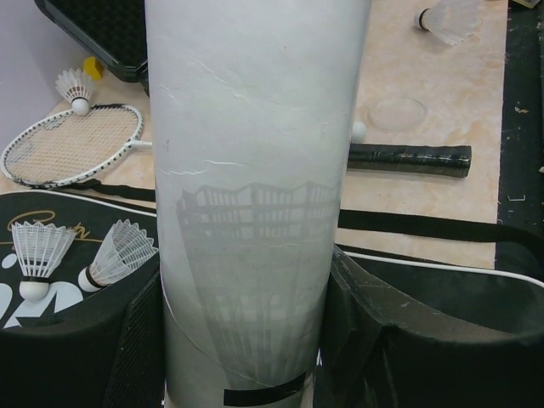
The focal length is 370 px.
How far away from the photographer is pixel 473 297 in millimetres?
277

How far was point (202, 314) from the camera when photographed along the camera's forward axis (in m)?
0.093

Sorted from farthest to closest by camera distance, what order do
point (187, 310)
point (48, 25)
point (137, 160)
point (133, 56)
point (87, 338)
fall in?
point (48, 25)
point (133, 56)
point (137, 160)
point (187, 310)
point (87, 338)

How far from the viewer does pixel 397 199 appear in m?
0.370

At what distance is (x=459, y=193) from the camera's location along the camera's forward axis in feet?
1.181

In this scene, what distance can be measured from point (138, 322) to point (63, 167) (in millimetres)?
537

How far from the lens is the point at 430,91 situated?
17.97 inches

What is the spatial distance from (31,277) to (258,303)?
367mm

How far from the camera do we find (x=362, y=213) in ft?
1.199

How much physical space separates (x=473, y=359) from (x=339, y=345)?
5.2cm

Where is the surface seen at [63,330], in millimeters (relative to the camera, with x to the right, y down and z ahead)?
(-34, 20, 57)

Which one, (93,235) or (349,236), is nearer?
(349,236)

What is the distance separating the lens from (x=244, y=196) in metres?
0.083

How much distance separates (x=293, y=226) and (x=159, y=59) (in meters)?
0.050

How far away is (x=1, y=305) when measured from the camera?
377 millimetres

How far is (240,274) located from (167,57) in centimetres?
5.3

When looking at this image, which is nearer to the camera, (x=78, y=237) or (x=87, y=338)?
(x=87, y=338)

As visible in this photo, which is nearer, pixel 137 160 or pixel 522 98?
pixel 522 98

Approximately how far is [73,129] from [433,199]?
54.9 centimetres

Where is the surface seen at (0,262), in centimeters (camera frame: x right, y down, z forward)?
(-32.5, 7.0, 41.6)

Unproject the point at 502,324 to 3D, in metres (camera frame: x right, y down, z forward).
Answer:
(0.159, 0.083, 0.262)

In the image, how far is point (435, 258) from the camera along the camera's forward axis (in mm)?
324

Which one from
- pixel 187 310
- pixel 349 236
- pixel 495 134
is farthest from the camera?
pixel 495 134
